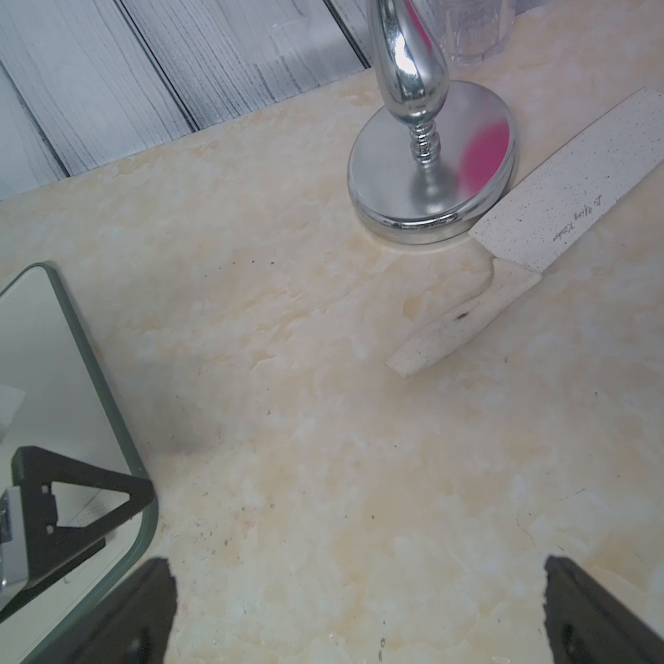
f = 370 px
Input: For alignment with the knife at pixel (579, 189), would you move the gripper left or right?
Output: right
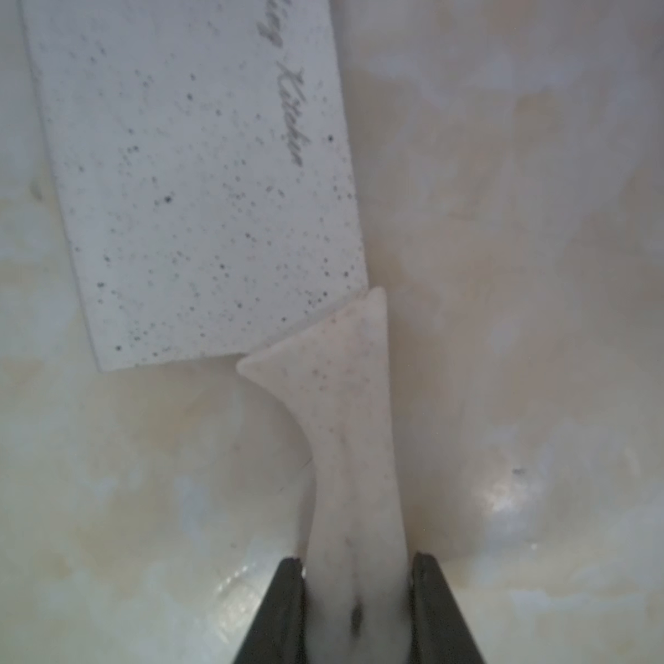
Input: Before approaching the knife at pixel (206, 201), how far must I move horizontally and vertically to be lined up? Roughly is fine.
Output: 0.04 meters to the left and 0.08 meters up
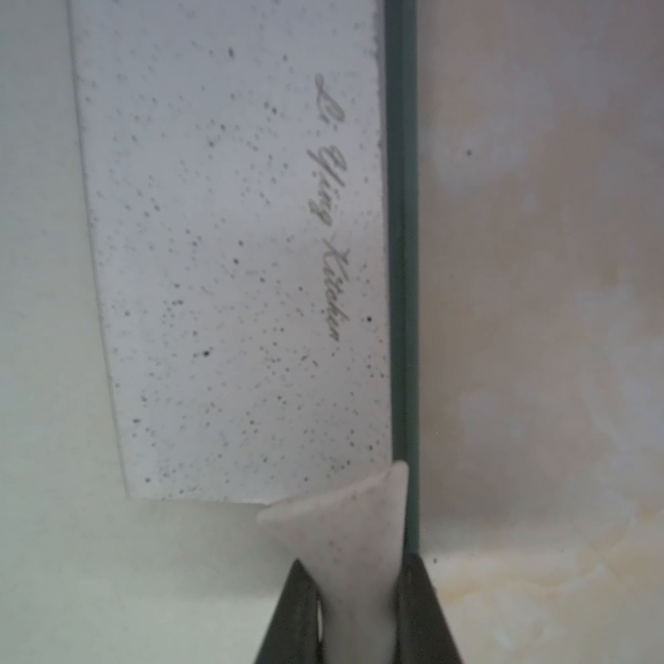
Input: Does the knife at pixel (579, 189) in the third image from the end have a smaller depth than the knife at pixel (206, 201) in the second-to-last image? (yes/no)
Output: no
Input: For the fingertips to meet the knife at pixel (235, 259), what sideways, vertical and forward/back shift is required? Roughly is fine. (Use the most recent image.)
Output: 0.03 meters to the left, 0.07 meters up and 0.02 meters forward
